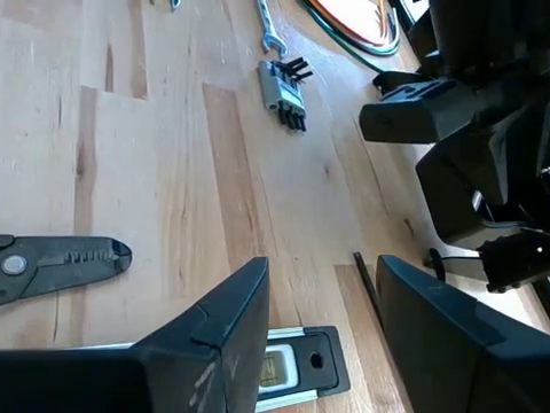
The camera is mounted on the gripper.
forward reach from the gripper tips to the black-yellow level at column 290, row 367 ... 2.7 in.
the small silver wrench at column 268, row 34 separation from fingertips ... 13.5 in.
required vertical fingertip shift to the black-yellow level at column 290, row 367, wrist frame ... Down 4.0 in.
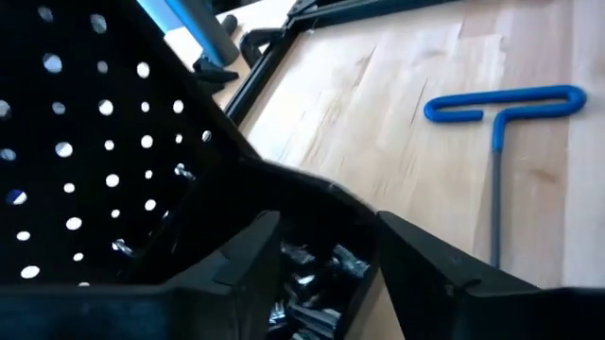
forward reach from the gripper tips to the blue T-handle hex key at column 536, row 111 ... 4.9 in.
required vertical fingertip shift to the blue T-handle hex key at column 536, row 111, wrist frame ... Up 0.9 in.
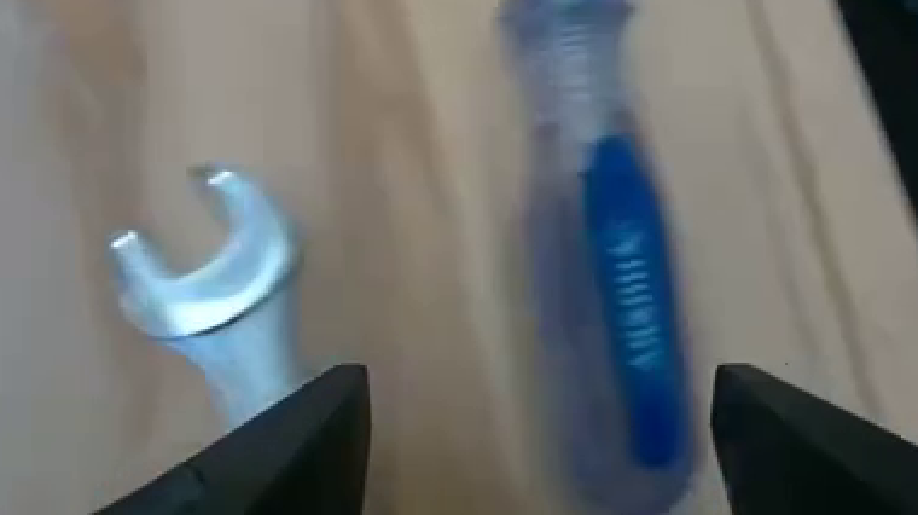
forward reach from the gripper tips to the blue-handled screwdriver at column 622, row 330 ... 0.7 in.
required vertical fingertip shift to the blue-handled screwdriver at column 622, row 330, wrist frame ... Up 0.1 in.
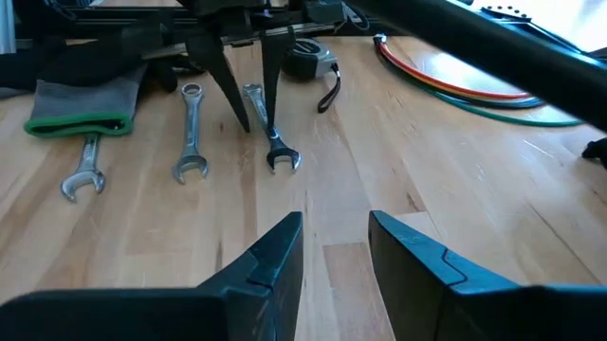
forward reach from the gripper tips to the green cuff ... 7.4 in.
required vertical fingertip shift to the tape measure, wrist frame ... Up 2.0 in.
